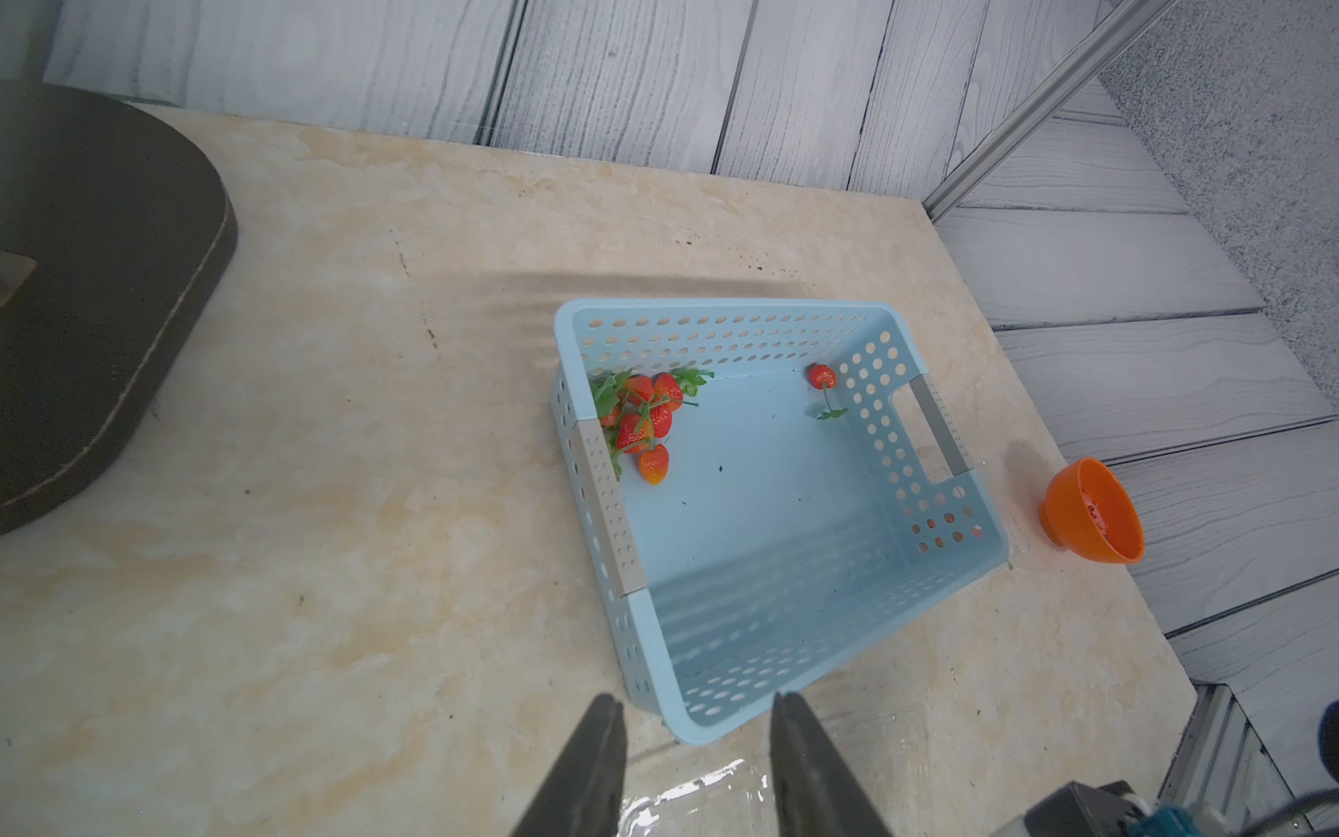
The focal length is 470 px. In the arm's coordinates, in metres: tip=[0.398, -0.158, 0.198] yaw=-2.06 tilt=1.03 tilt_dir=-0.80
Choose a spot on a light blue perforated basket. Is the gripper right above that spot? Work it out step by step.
Light blue perforated basket: at (797, 542)
Going straight down, the gripper lands at: (518, 702)
Offset right in the image ≈ 0.187 m
Offset up in the image ≈ 0.098 m
Image right, in the arm's axes = (cos(yaw), sin(yaw)) = (cos(-2.06), sin(-2.06)) = (-0.470, -0.883)
Image up, in the arm's axes = (-sin(yaw), cos(yaw)) = (0.883, -0.470)
Move = offset right * image right + offset up * image up = 0.187 * (-0.470, -0.883) + 0.098 * (0.883, -0.470) = (-0.001, -0.211) m
New position = tip + move = (0.398, -0.158) + (-0.001, -0.211) = (0.397, -0.369) m
Length of the move = sqrt((-0.001)^2 + (-0.211)^2) = 0.211 m
Lined up (within 0.02 m)? 0.211 >= 0.02, so no
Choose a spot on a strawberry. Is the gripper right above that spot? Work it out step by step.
Strawberry: at (653, 463)
Going straight down, the gripper lands at: (518, 702)
Offset right in the image ≈ 0.060 m
Offset up in the image ≈ 0.126 m
Image right, in the arm's axes = (cos(yaw), sin(yaw)) = (cos(-2.06), sin(-2.06)) = (-0.470, -0.883)
Image up, in the arm's axes = (-sin(yaw), cos(yaw)) = (0.883, -0.470)
Move = offset right * image right + offset up * image up = 0.060 * (-0.470, -0.883) + 0.126 * (0.883, -0.470) = (0.083, -0.112) m
New position = tip + move = (0.398, -0.158) + (0.083, -0.112) = (0.481, -0.270) m
Length of the move = sqrt(0.083^2 + (-0.112)^2) = 0.139 m
Lined up (within 0.02 m)? 0.139 >= 0.02, so no
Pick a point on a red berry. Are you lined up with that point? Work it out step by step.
Red berry: at (820, 373)
Going straight down, the gripper lands at: (518, 702)
Offset right in the image ≈ 0.215 m
Offset up in the image ≈ 0.237 m
Image right, in the arm's axes = (cos(yaw), sin(yaw)) = (cos(-2.06), sin(-2.06)) = (-0.470, -0.883)
Image up, in the arm's axes = (-sin(yaw), cos(yaw)) = (0.883, -0.470)
Move = offset right * image right + offset up * image up = 0.215 * (-0.470, -0.883) + 0.237 * (0.883, -0.470) = (0.108, -0.301) m
New position = tip + move = (0.398, -0.158) + (0.108, -0.301) = (0.506, -0.459) m
Length of the move = sqrt(0.108^2 + (-0.301)^2) = 0.320 m
Lined up (within 0.02 m)? 0.320 >= 0.02, so no
